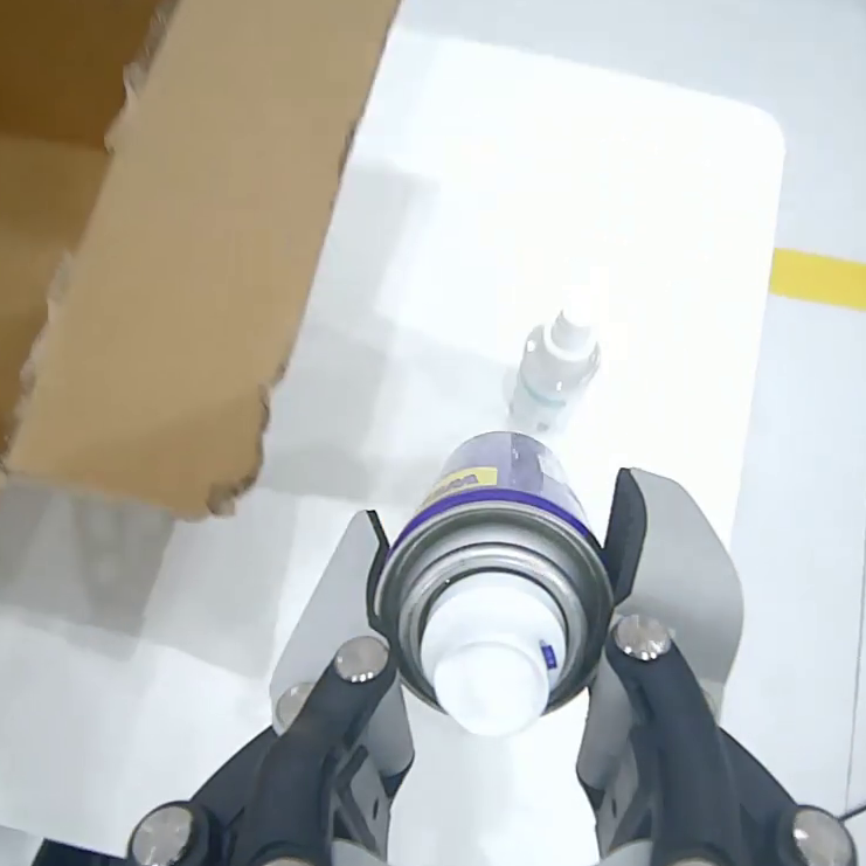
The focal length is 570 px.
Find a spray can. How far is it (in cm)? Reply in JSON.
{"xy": [494, 591], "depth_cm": 9.1}
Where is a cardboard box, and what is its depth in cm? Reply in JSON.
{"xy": [69, 145], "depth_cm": 36.7}
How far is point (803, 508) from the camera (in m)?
0.96
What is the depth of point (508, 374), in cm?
38.5
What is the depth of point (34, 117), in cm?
34.0
